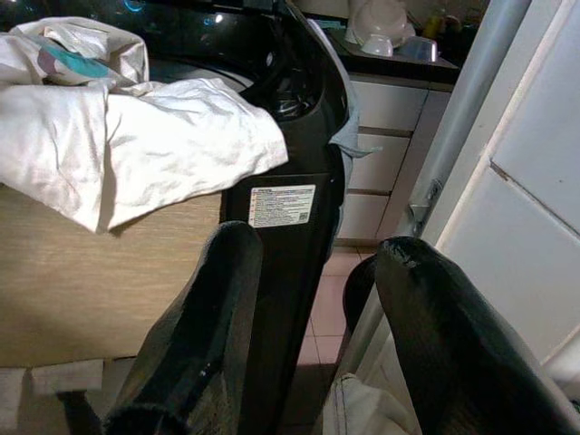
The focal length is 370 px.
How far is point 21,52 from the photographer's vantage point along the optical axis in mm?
266

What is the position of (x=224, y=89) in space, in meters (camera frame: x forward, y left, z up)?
(0.335, 0.060, 0.113)

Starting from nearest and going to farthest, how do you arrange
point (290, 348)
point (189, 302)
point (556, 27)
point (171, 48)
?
point (189, 302) < point (556, 27) < point (290, 348) < point (171, 48)

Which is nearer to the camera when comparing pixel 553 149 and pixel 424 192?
pixel 553 149

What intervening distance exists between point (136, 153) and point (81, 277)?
0.142 metres

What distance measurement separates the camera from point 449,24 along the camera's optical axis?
1160mm

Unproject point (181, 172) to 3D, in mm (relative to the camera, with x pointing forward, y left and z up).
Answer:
(299, 88, 33)

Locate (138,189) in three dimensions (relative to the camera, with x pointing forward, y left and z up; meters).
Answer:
(0.292, 0.121, 0.018)

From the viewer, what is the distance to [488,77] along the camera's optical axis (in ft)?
0.867

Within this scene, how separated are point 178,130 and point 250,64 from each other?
37.6 cm

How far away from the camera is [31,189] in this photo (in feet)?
0.832

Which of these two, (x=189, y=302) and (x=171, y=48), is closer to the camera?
(x=189, y=302)

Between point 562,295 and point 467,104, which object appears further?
point 467,104

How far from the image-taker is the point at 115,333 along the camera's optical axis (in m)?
0.387

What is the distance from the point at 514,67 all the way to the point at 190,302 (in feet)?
0.877

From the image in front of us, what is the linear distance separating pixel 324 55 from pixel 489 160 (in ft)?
0.645

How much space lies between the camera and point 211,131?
0.963ft

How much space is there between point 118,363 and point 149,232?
0.193m

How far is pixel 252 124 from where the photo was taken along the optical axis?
0.304 meters

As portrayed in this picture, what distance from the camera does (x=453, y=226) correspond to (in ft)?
1.024

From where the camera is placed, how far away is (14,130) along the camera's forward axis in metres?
0.242

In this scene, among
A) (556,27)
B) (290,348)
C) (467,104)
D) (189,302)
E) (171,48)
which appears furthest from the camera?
(171,48)

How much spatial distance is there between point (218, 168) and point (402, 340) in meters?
0.245
